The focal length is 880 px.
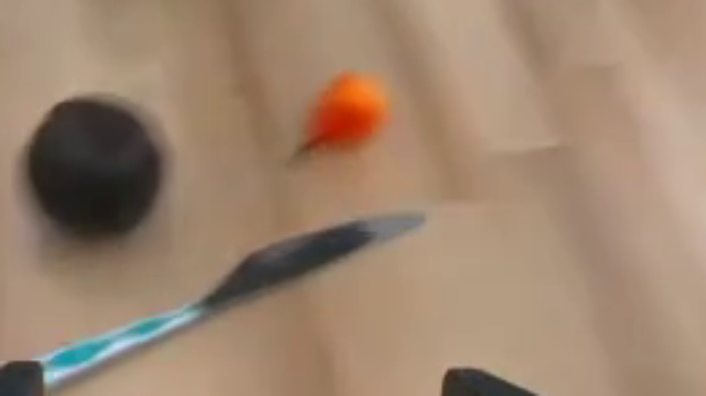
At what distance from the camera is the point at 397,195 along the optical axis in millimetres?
399

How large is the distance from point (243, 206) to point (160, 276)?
2.01 inches

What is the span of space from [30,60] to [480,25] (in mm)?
231

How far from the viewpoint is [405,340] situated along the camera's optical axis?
35.5 centimetres

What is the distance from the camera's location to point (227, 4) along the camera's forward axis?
0.455 meters

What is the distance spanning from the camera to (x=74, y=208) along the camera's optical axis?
32.3 cm

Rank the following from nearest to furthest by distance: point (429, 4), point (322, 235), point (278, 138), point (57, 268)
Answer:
point (57, 268), point (322, 235), point (278, 138), point (429, 4)

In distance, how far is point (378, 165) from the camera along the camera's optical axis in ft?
1.336

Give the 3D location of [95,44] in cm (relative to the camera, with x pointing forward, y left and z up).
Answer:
(42.0, 12.7, 7.6)

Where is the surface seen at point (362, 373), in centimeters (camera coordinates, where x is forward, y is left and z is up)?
(34.1, -0.2, -6.8)

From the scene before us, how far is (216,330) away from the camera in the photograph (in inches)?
13.34

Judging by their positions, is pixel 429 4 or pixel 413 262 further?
pixel 429 4

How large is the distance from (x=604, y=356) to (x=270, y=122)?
17.4cm

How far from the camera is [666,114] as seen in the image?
46.3 cm

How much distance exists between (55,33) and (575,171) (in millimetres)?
256

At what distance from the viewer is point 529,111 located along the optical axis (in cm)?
44.7

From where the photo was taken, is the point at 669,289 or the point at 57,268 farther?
the point at 669,289
